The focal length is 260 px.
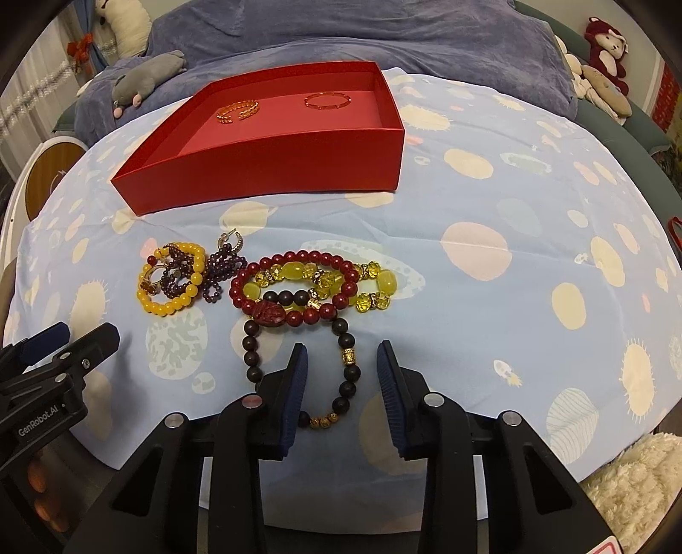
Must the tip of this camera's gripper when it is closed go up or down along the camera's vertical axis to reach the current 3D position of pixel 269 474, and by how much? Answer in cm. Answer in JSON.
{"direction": "down", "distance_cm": 5.0}

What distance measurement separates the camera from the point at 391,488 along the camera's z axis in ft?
0.299

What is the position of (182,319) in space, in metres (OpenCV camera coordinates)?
(-0.096, 0.020, 0.138)

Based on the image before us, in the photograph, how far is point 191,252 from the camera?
0.500 ft

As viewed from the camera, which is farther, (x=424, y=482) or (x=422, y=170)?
(x=422, y=170)

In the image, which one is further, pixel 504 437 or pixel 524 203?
pixel 524 203

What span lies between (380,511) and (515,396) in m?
0.087

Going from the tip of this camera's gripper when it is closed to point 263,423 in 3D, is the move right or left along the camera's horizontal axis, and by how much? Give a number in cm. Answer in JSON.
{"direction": "left", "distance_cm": 2.4}

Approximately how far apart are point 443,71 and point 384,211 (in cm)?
86.2

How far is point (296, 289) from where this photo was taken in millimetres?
145

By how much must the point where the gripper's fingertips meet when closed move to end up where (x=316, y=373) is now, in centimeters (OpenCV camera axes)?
(-1.4, 0.5, -0.8)

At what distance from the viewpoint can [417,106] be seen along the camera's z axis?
0.261 meters

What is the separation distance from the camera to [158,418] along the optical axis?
4.21 inches

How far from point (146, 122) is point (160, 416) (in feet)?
1.877

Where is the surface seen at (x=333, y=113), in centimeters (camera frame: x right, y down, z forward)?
(-1.1, -19.5, 25.2)

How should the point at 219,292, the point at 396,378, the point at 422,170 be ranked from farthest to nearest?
the point at 422,170, the point at 219,292, the point at 396,378

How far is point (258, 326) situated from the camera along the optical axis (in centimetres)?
13.2

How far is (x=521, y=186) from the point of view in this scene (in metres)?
0.184

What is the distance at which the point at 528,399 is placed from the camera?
10.4 cm

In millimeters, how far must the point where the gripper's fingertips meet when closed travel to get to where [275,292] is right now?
49

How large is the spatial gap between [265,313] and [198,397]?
0.061 metres

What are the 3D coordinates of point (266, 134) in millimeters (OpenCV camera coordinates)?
(-80, -160, 237)

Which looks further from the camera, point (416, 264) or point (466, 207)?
point (466, 207)

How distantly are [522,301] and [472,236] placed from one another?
0.178ft

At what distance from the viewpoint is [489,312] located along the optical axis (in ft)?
0.429

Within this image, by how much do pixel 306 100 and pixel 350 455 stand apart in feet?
1.183

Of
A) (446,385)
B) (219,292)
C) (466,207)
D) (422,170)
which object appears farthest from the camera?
(422,170)
